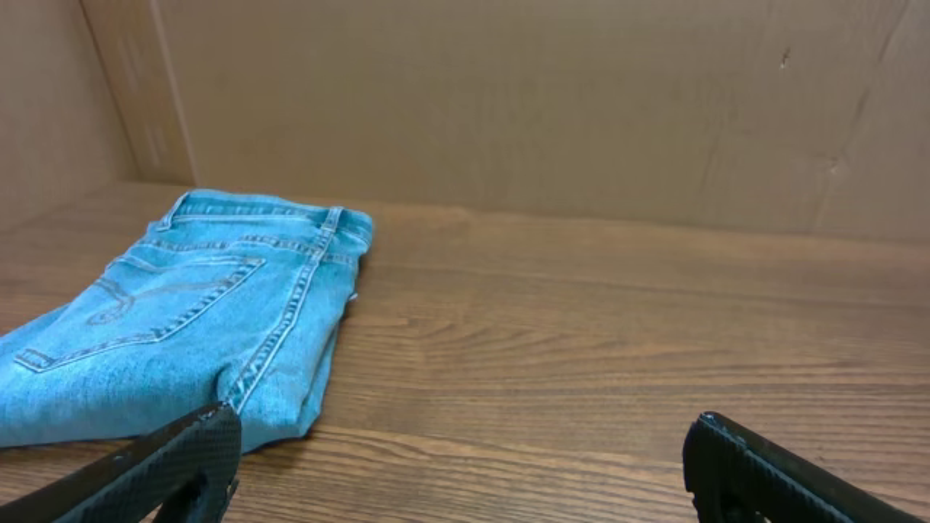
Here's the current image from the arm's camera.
sideways offset of the back pocket from fingertips - left 22.5 centimeters
sideways offset of the denim from fingertips - left 17.2 centimeters
axial distance tip to the back pocket - 21.4 centimeters
